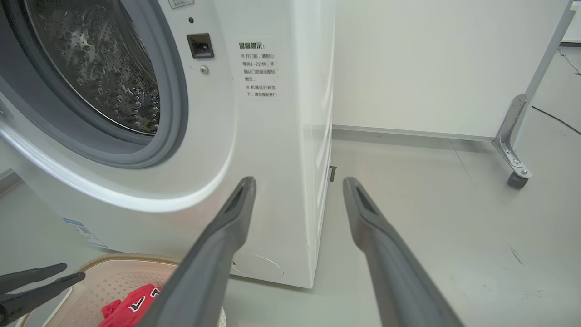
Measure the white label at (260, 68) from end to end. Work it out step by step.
Real size ≈ 3.9 cm
Endpoints: (235, 69), (279, 68)
Size in the image = √((279 − 235)² + (69 − 68)²) = 44 px
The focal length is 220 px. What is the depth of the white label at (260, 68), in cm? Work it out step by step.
Distance = focal length × real size / size in the image = 220 × 3.9 / 44 = 19.5 cm
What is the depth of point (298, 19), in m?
0.17
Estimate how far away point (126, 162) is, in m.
0.33
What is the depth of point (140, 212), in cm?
38.3
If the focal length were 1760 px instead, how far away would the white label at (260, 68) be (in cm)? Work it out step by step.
Distance = focal length × real size / size in the image = 1760 × 3.9 / 44 = 156.0 cm
